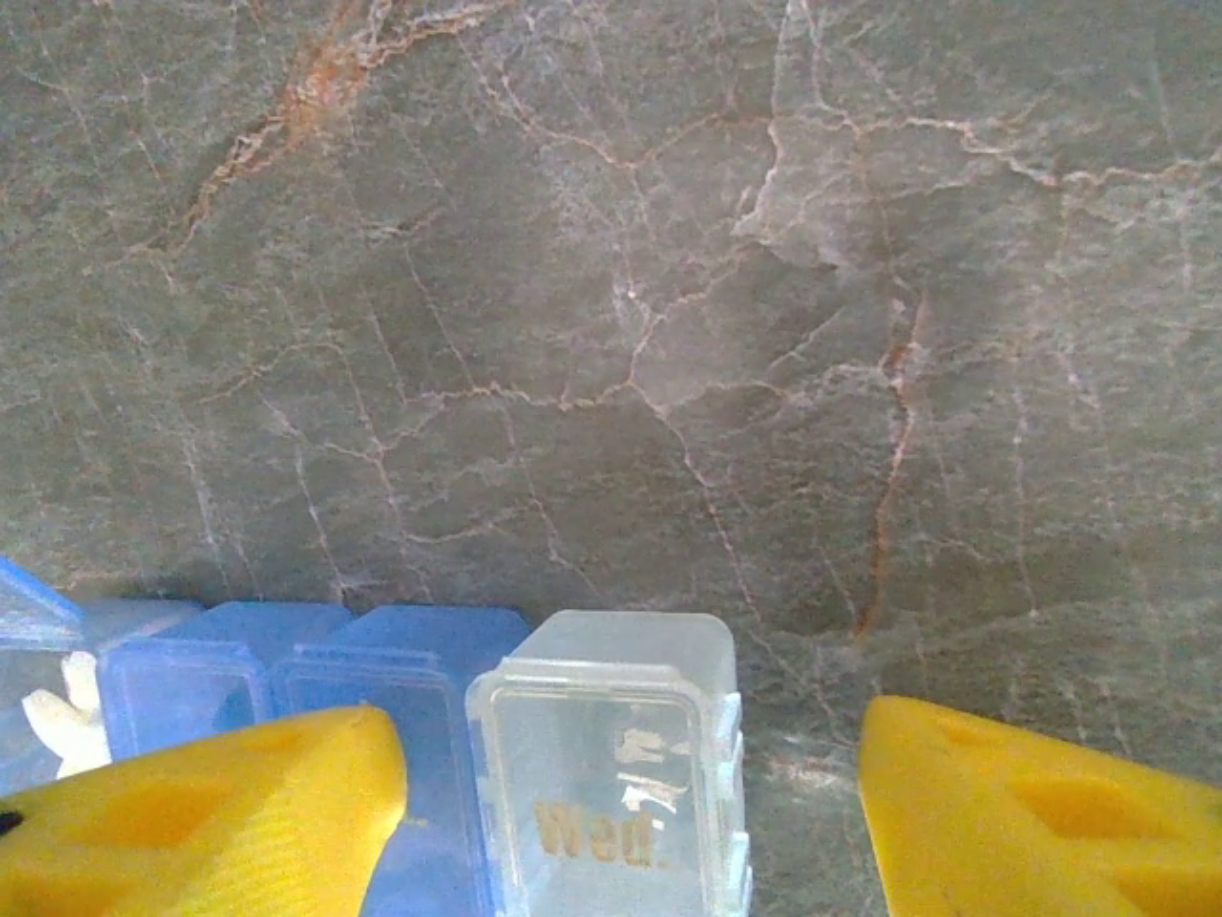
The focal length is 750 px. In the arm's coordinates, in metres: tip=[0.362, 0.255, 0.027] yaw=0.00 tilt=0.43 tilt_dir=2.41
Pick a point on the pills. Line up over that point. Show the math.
Pills: at (54, 713)
Where the gripper would land: (621, 733)
Gap right in the image ≈ -0.086 m
Gap up in the image ≈ -0.007 m, after correcting for the viewing angle (in raw pixels, the point is above the landing spot)
Image right, in the arm's axes = (cos(yaw), sin(yaw)) = (cos(0.00), sin(0.00)) = (1.000, 0.000)
Image up, in the arm's axes = (-sin(yaw), cos(yaw)) = (0.000, 1.000)
Move = gap right * image right + gap up * image up = -0.086 * (1.000, 0.000) + (-0.007) * (0.000, 1.000) = (-0.086, -0.007) m
Target = tip + move = (0.362, 0.255) + (-0.086, -0.007) = (0.276, 0.248) m
Length of the move = sqrt((-0.086)^2 + (-0.007)^2) = 0.086 m
Already lined up (within 0.02 m)? 0.086 >= 0.02, so no
